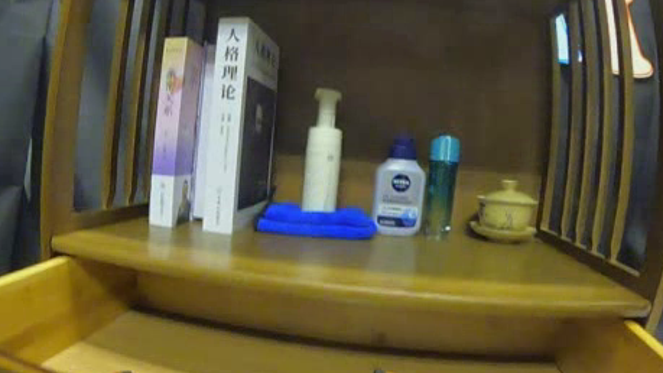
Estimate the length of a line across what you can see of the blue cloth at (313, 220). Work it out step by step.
True span ≈ 12.9 cm
Opposite edges: (261, 217), (375, 224)
Span in pixels = sqrt((375 - 261)^2 + (224 - 217)^2) = 114 px
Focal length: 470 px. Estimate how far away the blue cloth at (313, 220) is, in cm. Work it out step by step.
Depth = focal length * true span / span in pixels = 470 * 12.9 / 114 = 53.2 cm
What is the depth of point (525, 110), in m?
0.603
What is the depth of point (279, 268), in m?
0.385
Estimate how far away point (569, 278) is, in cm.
36.3
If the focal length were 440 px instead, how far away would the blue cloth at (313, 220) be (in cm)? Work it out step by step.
Depth = focal length * true span / span in pixels = 440 * 12.9 / 114 = 49.8 cm
